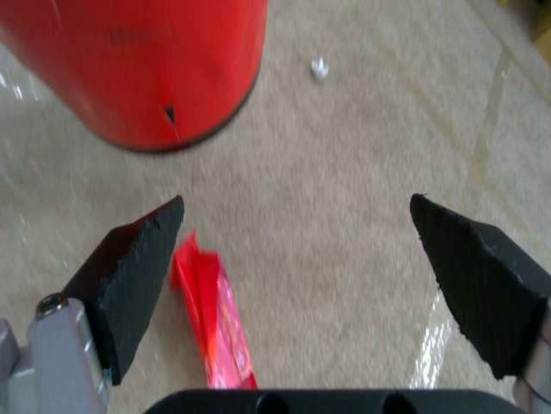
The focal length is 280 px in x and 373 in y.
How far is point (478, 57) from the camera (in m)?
0.87
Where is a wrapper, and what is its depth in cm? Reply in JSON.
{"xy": [215, 317], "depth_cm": 27.3}
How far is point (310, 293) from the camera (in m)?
0.37
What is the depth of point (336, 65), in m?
0.56
